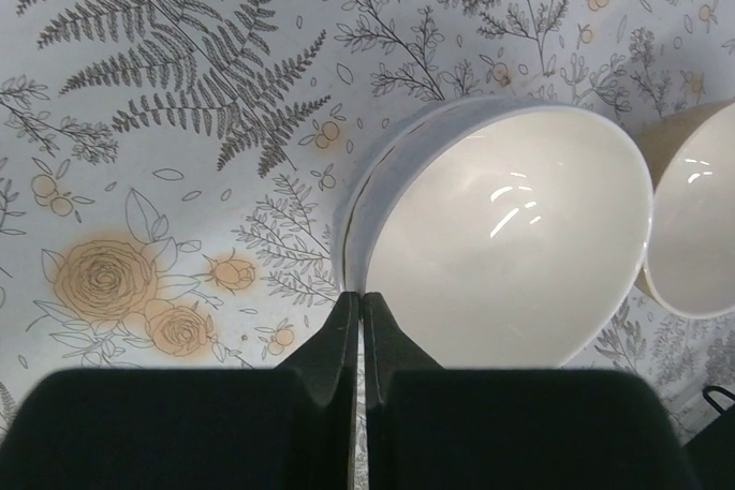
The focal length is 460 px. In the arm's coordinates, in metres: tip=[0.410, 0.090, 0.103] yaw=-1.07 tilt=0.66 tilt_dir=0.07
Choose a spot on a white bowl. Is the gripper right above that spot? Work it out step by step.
White bowl: at (506, 258)
Going straight down, the gripper lands at: (310, 227)
Offset right in the picture ≈ 0.073 m
Offset up in the picture ≈ -0.004 m
Picture right, in the arm's axes = (cos(yaw), sin(yaw)) = (cos(-1.07), sin(-1.07)) = (0.480, -0.877)
Picture up, in the arm's axes = (-sin(yaw), cos(yaw)) = (0.877, 0.480)
Move = offset right × picture right + offset up × picture up = 0.073 × (0.480, -0.877) + (-0.004) × (0.877, 0.480) = (0.032, -0.066) m
New position = tip + move = (0.410, 0.090) + (0.032, -0.066) = (0.442, 0.024) m
Distance to move = √(0.032² + (-0.066)²) = 0.073 m
Lined up (within 0.02 m)? 0.073 ≥ 0.02, so no
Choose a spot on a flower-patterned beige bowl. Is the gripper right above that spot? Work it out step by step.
Flower-patterned beige bowl: at (731, 151)
Going straight down, the gripper lands at: (310, 227)
Offset right in the picture ≈ 0.228 m
Offset up in the picture ≈ 0.036 m
Picture right, in the arm's axes = (cos(yaw), sin(yaw)) = (cos(-1.07), sin(-1.07)) = (0.480, -0.877)
Picture up, in the arm's axes = (-sin(yaw), cos(yaw)) = (0.877, 0.480)
Move = offset right × picture right + offset up × picture up = 0.228 × (0.480, -0.877) + 0.036 × (0.877, 0.480) = (0.141, -0.183) m
New position = tip + move = (0.410, 0.090) + (0.141, -0.183) = (0.551, -0.093) m
Distance to move = √(0.141² + (-0.183)²) = 0.231 m
Lined up (within 0.02 m)? 0.231 ≥ 0.02, so no
